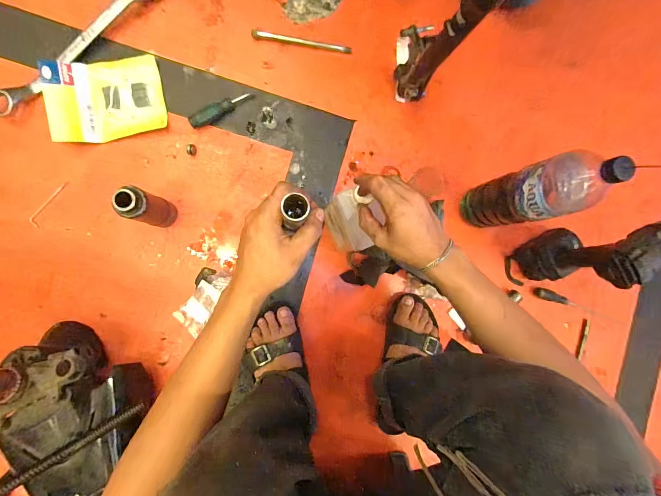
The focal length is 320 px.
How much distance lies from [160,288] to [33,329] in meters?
0.235

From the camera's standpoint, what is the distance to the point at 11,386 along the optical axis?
0.463 m

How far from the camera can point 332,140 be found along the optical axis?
683mm

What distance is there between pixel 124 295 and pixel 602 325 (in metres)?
1.026

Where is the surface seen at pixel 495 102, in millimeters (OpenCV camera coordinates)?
(358, -314, 709)

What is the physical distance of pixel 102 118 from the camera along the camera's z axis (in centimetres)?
61.9

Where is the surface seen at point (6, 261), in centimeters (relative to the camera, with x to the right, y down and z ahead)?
(-61.0, 2.6, 61.0)

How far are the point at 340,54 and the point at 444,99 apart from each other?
0.782 feet

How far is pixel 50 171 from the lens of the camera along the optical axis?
1.999 ft

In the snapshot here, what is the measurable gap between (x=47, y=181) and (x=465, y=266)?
29.32 inches

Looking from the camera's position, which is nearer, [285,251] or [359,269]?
[285,251]

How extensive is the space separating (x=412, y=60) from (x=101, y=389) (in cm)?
79.2

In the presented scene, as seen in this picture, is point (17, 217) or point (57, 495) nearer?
point (57, 495)

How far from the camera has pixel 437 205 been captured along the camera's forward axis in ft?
2.195

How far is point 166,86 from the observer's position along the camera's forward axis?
64.2 cm

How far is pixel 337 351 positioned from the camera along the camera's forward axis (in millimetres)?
671

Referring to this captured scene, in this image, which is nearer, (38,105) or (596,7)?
(38,105)

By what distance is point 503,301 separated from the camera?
374 millimetres

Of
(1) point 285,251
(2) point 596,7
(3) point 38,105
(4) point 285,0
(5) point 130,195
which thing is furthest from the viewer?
(2) point 596,7

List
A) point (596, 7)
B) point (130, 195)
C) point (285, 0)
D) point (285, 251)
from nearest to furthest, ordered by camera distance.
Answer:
point (285, 251) → point (130, 195) → point (285, 0) → point (596, 7)

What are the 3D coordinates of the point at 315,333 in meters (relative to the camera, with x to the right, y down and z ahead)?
(-0.031, 0.177, 0.668)

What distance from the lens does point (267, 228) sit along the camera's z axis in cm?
34.4

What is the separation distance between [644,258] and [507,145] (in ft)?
1.149
